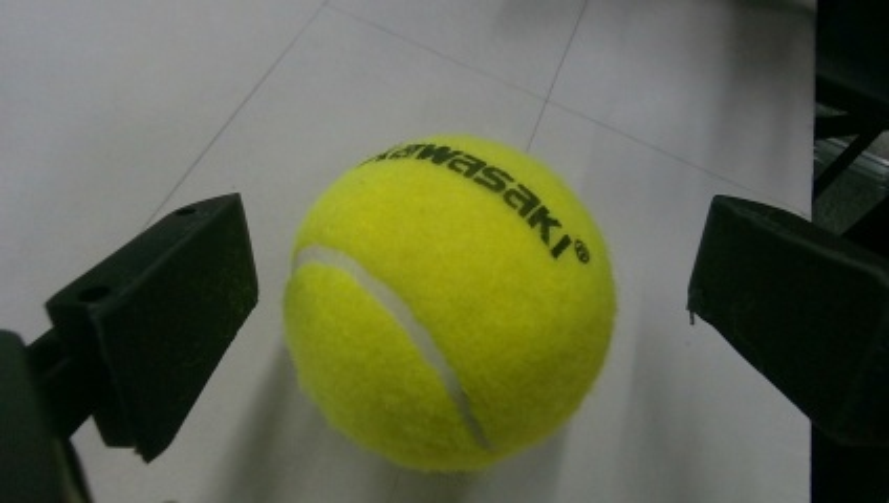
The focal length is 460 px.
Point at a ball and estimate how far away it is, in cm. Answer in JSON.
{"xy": [451, 304], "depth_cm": 6.6}
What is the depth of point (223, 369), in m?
0.115
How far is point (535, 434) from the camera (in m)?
0.078
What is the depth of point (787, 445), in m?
0.131
